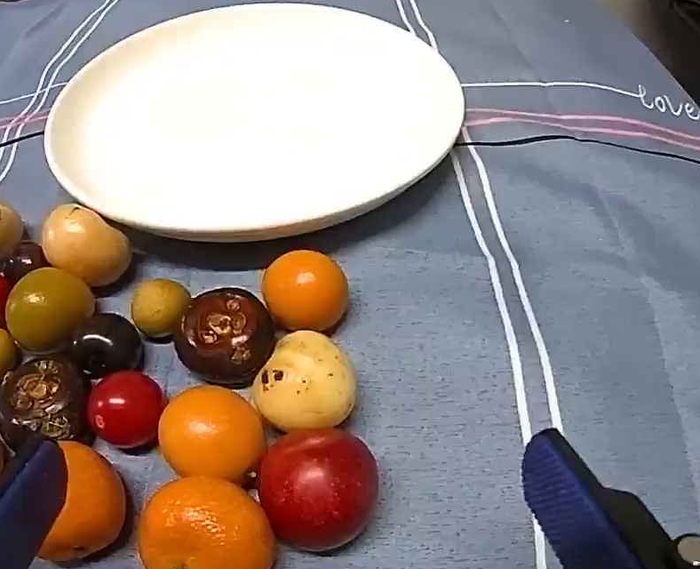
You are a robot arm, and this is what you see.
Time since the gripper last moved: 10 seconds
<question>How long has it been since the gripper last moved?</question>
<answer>10 seconds</answer>
<question>Is the red plum near (x=318, y=489) nearer the camera than the surface at (x=321, y=296), or is it the reverse?</question>
<answer>the red plum near (x=318, y=489)</answer>
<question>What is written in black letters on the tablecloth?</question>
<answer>The lettering is white, and it says "love".</answer>
<question>Between the surface at (x=207, y=567) and the red plum near (x=318, y=489), what's the distance (inches)?</question>
<answer>~1.6 inches</answer>
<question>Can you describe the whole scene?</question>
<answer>A blue-grey tablecloth with white, pink and black lines covers the surface, and an empty white oval dish sits toward the back. A cluster of round orange, red, yellow, green and dark brown produce lies in front of it on the left. Blue-tipped gripper fingers reach in from the bottom left and bottom right.</answer>
<question>From where this photo was taken, how far away is the surface at (x=397, y=324) (inches)?</question>
<answer>~9.4 inches</answer>
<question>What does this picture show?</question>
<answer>It shows an assortment of round fruits or vegetables beside an empty white oval dish on a blue-grey cloth, with two gripper fingers at the bottom.</answer>
